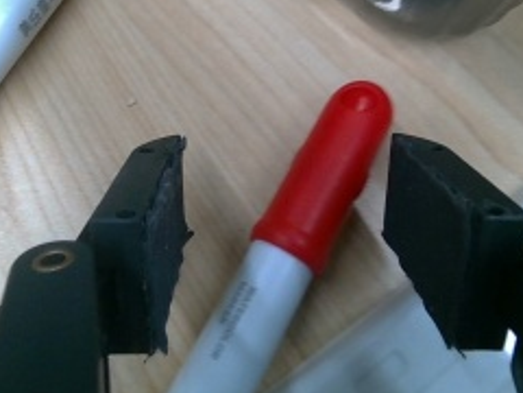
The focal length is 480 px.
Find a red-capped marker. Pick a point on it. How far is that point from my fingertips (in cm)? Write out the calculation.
Where the fingertips would meet: pixel (282, 165), depth ≈ 11.2 cm
Red-capped marker: pixel (295, 230), depth ≈ 10.2 cm
Ahead = object depth - fingertip depth = 10.2 - 11.2 = -1.0 cm
Right of the fingertips ≈ 0.2 cm
Down from the fingertips ≈ 1.3 cm
Distance = sqrt(ahead^2 + right^2 + down^2) = sqrt((-1.0)^2 + 0.2^2 + 1.3^2) = 1.7 cm
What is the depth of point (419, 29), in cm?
13.7
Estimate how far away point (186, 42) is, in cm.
13.1
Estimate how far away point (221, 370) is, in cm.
9.3
